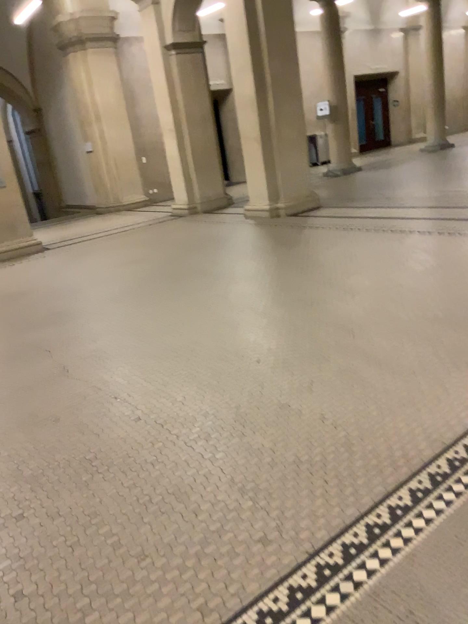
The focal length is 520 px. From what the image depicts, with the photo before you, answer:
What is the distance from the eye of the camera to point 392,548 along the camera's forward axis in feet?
5.62

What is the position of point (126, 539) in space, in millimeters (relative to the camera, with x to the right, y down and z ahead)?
(-402, 884, 1955)

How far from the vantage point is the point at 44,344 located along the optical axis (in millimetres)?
4250

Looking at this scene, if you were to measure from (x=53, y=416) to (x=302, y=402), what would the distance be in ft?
4.72

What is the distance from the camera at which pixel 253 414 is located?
2672 mm

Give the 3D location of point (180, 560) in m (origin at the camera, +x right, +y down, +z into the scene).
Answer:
(-0.18, 0.90, 1.81)

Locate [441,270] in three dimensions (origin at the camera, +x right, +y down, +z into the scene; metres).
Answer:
(1.79, -0.30, 4.43)

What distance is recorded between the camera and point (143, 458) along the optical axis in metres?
2.44

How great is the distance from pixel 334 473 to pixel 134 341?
2225 millimetres

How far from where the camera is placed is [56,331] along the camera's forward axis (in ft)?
14.7

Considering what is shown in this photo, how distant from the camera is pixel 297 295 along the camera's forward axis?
439 cm

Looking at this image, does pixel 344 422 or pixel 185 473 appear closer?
pixel 185 473

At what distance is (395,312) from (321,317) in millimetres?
520

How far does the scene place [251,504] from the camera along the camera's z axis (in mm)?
2023

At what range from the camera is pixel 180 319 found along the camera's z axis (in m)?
4.27

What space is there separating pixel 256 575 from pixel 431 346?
1.89 metres

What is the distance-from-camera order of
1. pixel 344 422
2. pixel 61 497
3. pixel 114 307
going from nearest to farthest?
pixel 61 497 < pixel 344 422 < pixel 114 307

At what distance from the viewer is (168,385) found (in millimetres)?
3152

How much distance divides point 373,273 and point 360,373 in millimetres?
1956

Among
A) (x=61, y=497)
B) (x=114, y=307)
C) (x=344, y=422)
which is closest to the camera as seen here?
(x=61, y=497)

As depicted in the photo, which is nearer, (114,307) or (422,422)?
(422,422)

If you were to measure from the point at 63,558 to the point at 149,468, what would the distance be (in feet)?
1.79

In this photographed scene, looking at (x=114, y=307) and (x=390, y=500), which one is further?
(x=114, y=307)
